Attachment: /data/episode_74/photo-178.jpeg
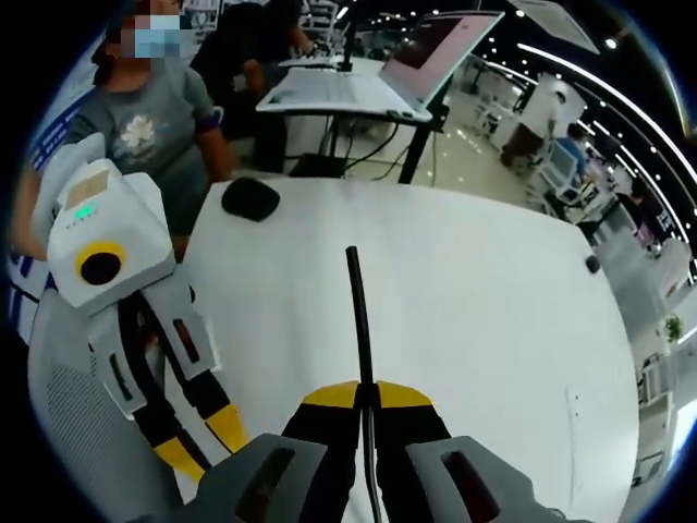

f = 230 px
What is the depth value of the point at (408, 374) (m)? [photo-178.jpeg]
0.230 metres

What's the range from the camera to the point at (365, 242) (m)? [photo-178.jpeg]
0.318 metres

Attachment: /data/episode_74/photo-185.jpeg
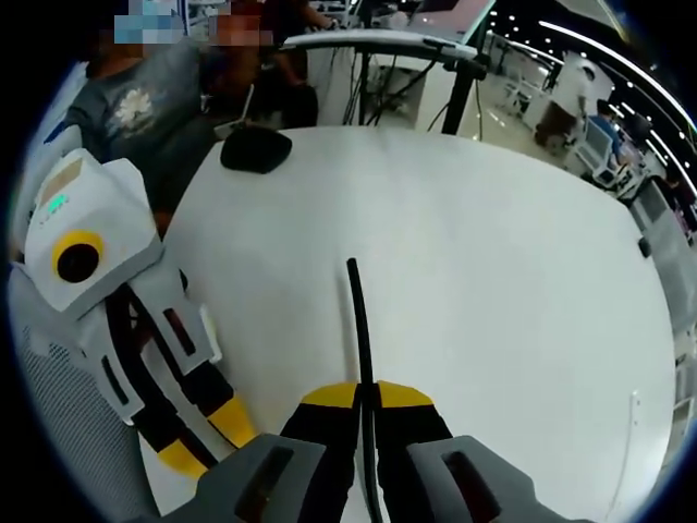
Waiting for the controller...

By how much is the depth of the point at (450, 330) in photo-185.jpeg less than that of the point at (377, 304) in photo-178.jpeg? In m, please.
0.116 metres

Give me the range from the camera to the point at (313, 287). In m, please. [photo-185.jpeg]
0.164 metres

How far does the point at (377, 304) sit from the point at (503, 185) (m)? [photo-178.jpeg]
2.800 metres

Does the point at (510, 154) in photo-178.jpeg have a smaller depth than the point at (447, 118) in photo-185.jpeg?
nope

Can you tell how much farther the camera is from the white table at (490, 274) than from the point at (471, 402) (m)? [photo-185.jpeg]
0.051 metres

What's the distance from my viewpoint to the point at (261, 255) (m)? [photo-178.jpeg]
0.275 metres

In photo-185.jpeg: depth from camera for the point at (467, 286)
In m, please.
0.172 metres

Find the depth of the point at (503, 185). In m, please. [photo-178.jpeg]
2.221 metres

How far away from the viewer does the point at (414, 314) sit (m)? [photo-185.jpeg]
0.159 metres

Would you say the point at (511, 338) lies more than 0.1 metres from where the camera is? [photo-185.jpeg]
yep

